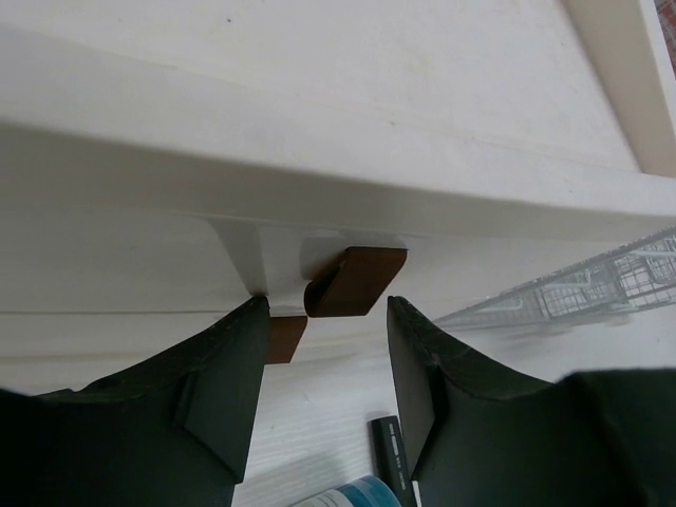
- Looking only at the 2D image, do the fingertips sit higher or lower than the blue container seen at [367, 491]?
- higher
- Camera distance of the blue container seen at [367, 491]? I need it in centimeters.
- roughly 26.6 cm
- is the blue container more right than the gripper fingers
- yes
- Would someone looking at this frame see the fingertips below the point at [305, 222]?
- yes
